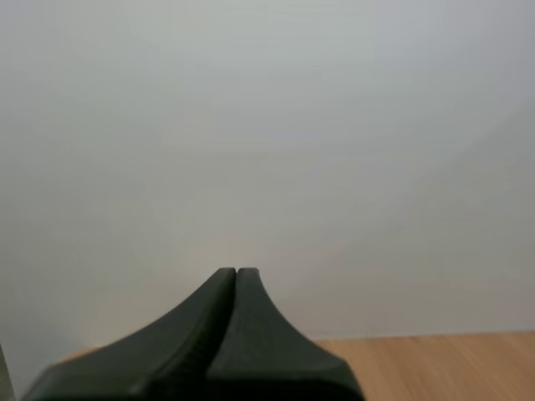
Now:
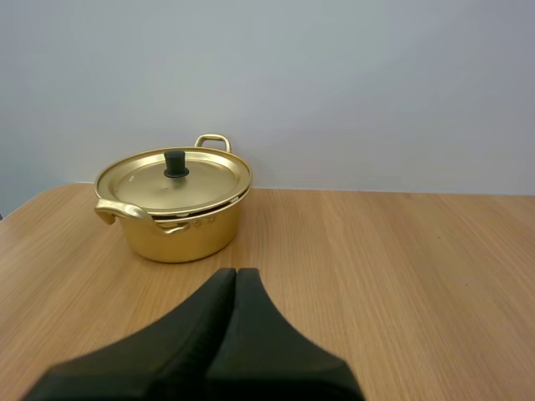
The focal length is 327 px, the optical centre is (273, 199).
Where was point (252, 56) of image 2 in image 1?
[257, 226]
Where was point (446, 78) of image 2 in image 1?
[428, 231]
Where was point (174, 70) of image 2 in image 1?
[189, 241]
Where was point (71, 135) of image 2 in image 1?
[94, 301]
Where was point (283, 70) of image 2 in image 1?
[285, 235]
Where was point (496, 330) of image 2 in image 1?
out of view
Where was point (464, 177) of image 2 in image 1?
[466, 315]
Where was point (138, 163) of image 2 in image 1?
hidden
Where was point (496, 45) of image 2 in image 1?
[463, 203]
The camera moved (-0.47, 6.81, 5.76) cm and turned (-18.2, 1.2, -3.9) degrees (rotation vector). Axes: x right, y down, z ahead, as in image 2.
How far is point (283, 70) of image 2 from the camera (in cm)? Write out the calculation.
In image 1: (285, 235)
Lens distortion: small
Corrected for the turn = (285, 235) rotated by (18.2, -1.2, 3.9) degrees = (279, 131)
Parallax in y = 131 - 70 = 61 px
Pixels from centre = 131 - 199 = -68 px
Depth = (focal length × move down - pixels from centre × move ahead) / parallax = (327 × 6.81 - (-68) × 5.76) / 61 = (2226.87 - (-391.68)) / 61 = 2618.55 / 61 = 42.9 cm
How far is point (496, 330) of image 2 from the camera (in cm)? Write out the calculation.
In image 1: out of view, so can't triangulate
Depth ≈ 27.6 cm
